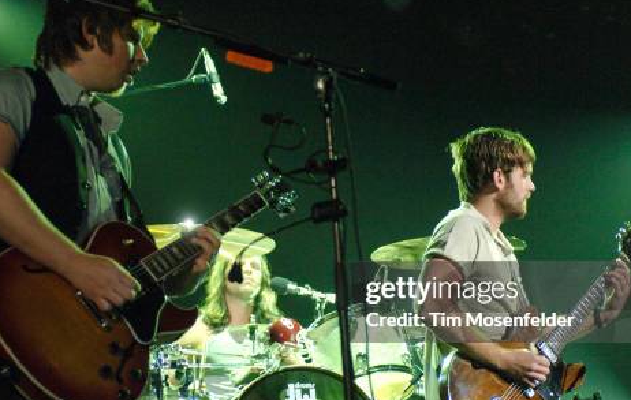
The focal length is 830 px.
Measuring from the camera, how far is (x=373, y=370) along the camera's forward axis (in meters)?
5.85

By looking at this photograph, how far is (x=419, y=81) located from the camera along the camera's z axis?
8.18 meters

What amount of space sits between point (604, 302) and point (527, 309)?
630 mm

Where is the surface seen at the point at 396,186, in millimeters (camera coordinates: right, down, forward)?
(806, -135, 8264)

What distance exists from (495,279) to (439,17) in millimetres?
4695

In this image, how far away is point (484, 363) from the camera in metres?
3.64

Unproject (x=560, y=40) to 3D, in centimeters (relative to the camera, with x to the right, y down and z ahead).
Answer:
(234, -152, 803)

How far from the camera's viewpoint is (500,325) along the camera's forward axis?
375 centimetres

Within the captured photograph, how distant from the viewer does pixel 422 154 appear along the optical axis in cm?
826

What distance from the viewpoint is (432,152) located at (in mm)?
8264

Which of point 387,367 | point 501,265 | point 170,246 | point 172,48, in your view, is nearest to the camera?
point 170,246

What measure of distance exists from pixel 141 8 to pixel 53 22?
0.37m

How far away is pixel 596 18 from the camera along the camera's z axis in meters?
7.91

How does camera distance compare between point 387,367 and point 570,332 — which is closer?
point 570,332

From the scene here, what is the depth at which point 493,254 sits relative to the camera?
388cm

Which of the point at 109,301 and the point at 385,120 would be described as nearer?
the point at 109,301

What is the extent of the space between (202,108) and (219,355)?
2.66 metres

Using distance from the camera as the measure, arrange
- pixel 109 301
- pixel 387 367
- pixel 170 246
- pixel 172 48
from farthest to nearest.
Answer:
pixel 172 48
pixel 387 367
pixel 170 246
pixel 109 301

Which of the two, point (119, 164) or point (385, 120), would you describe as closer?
point (119, 164)

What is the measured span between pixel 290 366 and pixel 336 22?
3750 mm

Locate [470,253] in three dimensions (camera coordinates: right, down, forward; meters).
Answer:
(0.71, 0.24, 3.82)

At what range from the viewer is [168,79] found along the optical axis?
25.5 ft

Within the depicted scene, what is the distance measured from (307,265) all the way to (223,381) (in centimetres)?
206
